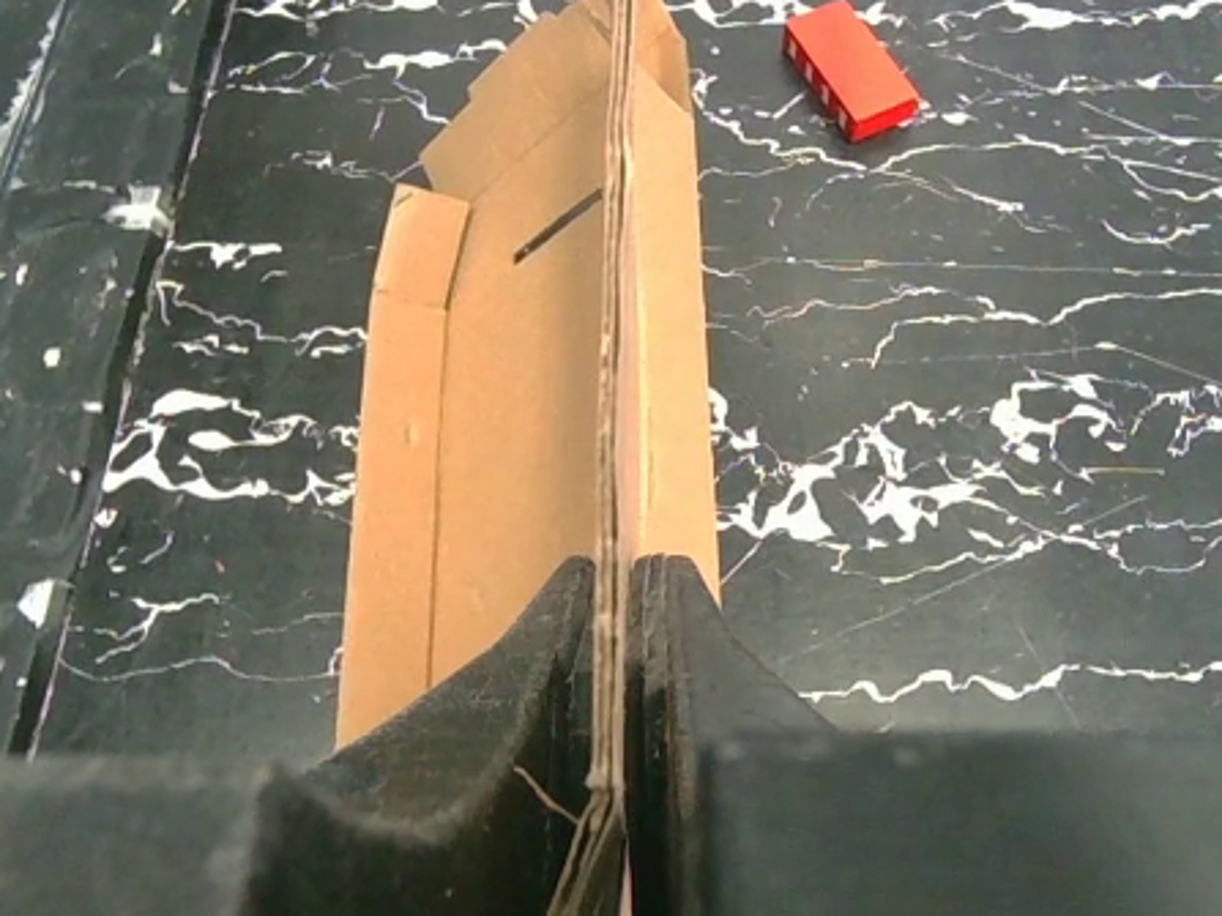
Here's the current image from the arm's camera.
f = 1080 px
How far off is the object at <460, 425> from whoever took this picture? (Unit: centimetres)
35.6 cm
How much is the width of the red block at <854, 69>? (Unit: centimetres)
3.3 cm
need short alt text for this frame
Gripper holding folded cardboard over black marbled surface
How far do you reckon the red block at <854, 69> is from the object at <460, 425>? (Unit: centimetres)
21.0 cm
The red block at <854, 69> — depth? (Unit: centimetres)
42.0 cm
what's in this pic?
A dark gripper is holding a piece of folded brown cardboard over a black surface with white marble-like veins, with a small red block lying off to the upper right.
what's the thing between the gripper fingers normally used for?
Packaging things
